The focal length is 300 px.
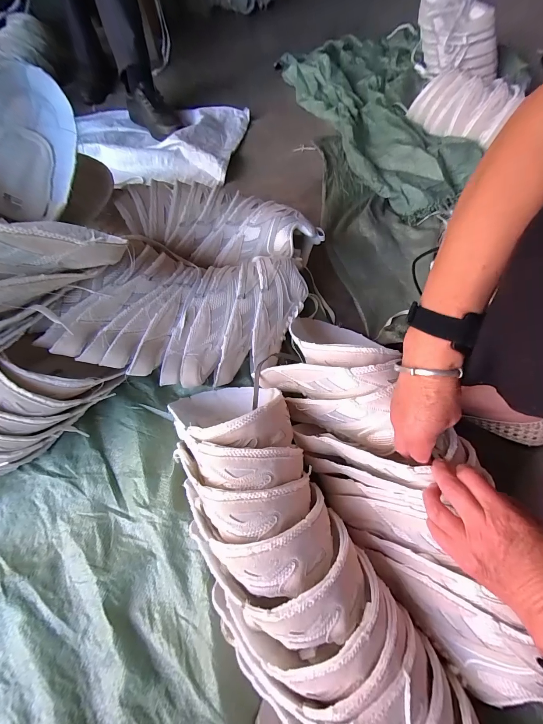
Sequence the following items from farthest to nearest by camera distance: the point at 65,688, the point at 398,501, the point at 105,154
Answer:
the point at 105,154 → the point at 65,688 → the point at 398,501

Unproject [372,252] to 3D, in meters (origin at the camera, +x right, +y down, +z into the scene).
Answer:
(0.231, -0.250, 0.685)

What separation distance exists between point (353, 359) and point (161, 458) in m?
0.348

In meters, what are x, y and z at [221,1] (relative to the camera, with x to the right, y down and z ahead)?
(-0.231, -1.675, 1.387)

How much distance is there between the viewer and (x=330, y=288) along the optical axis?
0.642m

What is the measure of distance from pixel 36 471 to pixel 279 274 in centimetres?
52.4

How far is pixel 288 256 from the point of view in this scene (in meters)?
0.549

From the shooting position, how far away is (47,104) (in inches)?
16.97

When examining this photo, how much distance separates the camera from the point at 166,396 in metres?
0.550

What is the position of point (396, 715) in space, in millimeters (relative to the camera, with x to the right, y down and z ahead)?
(111, 314, 266)

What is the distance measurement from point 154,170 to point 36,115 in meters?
0.479

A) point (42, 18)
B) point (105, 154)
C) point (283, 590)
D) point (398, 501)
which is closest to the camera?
point (283, 590)

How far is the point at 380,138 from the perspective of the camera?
0.797m

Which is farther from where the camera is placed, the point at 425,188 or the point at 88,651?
the point at 425,188

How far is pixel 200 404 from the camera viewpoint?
539mm

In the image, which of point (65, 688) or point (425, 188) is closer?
point (65, 688)

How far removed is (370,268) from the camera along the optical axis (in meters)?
0.673

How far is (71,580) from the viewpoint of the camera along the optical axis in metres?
0.442

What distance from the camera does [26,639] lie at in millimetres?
411

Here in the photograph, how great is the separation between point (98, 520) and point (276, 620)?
1.113 feet

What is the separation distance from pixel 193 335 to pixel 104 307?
0.132 m

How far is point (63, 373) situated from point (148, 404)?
142 millimetres

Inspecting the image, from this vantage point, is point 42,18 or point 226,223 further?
point 42,18
